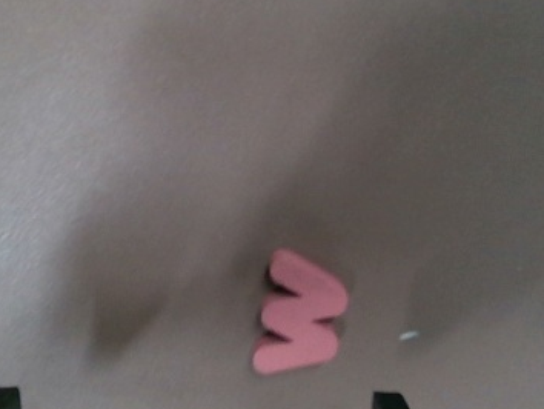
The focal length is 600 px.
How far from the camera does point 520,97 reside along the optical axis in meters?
0.17

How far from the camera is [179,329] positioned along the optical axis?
0.18 m

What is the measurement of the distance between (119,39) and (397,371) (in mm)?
129

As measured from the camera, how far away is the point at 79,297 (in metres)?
0.17

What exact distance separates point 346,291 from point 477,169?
0.171 ft

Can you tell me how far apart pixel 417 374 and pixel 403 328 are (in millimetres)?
16

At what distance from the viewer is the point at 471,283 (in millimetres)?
182

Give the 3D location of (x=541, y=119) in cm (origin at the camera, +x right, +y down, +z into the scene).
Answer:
(7.8, -2.5, 17.5)

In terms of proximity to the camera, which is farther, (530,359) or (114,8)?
(530,359)

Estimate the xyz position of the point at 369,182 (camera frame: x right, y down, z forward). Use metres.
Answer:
(0.028, -0.007, 0.175)

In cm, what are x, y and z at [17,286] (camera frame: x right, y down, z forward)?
(-7.5, 2.4, 17.3)

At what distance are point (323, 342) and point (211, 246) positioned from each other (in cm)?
4.3

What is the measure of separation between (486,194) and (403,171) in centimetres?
2.6

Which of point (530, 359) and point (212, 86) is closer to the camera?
point (212, 86)

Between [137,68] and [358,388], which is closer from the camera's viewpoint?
[137,68]

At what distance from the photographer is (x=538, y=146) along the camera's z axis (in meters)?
0.18

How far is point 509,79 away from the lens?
172 mm

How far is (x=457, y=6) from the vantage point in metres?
0.17

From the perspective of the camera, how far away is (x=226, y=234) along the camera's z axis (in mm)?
174

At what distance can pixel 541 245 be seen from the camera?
7.15 inches

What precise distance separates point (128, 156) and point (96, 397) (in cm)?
7.5
